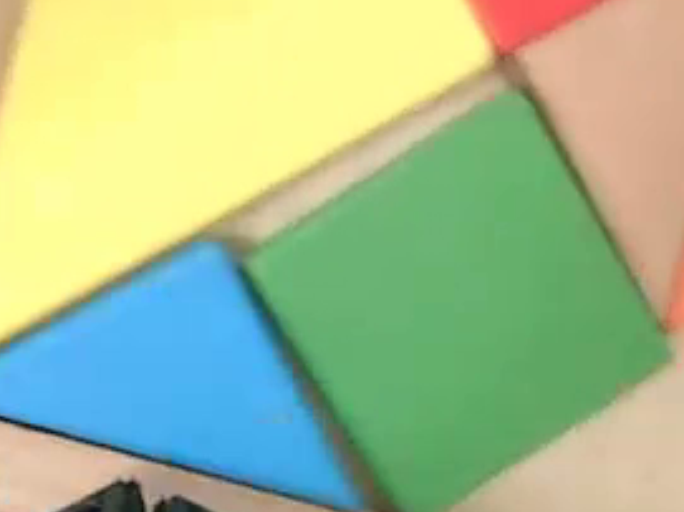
Operator: How far is the spot at (248, 182) from me, looking through this camera (millimetres)?
Robot: ~129 mm
Operator: So how far away from us is the spot at (660, 3) in this picture (millimetres)?
Robot: ~136 mm
Operator: From this vantage point, how far off is the spot at (301, 41) (millimetres)?
Robot: ~130 mm
Operator: Give me the range from the camera to the spot at (601, 145). Give it in millimetres.
Robot: ~136 mm
Operator: distance camera the spot at (112, 319)
Give it in millimetres.
Robot: ~127 mm
Operator: How much distance separates the camera from the spot at (543, 240) (millimetres)?
Robot: ~134 mm
Operator: How long would a straight line from the spot at (8, 253) to the spot at (543, 240) be (millimetres)?
Robot: ~61 mm
